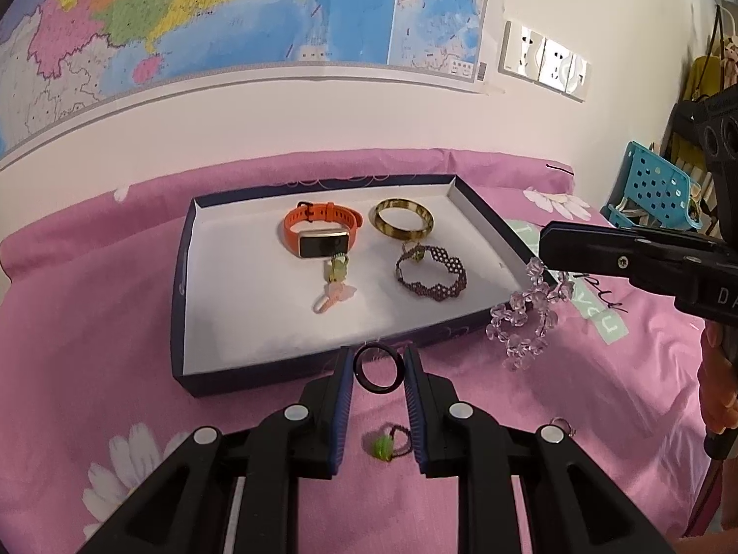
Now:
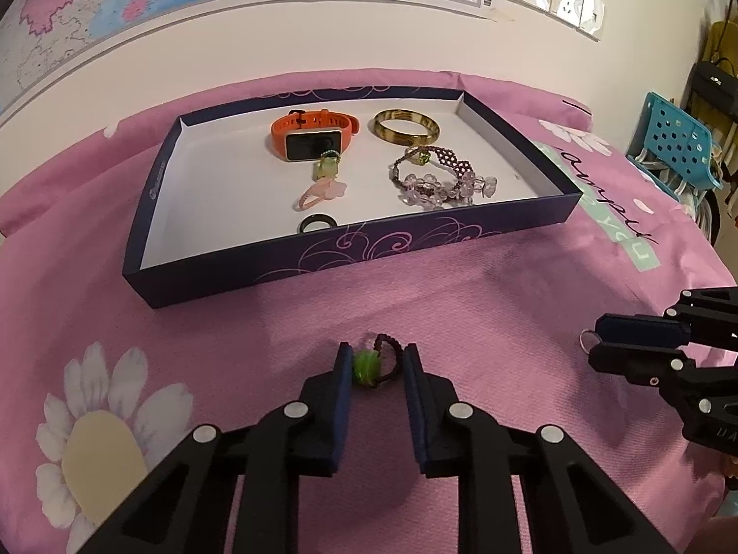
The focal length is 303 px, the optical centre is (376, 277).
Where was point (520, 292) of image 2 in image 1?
[499, 380]
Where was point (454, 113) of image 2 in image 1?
[445, 196]
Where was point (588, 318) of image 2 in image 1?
[561, 393]
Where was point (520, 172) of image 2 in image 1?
[504, 260]
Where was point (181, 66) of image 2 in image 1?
[190, 137]
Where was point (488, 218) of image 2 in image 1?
[474, 320]
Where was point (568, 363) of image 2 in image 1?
hidden
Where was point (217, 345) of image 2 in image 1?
hidden
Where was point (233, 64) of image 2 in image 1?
[241, 141]
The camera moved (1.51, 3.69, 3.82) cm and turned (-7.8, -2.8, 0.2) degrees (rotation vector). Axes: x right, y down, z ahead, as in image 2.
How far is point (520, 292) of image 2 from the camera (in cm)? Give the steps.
Match in image 1: (499, 380)
Lens distortion: too large to triangulate
Depth by eye ≈ 15.8 cm
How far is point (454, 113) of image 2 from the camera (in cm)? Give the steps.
Match in image 1: (445, 196)
Lens distortion: too large to triangulate
Depth by eye ≈ 29.9 cm
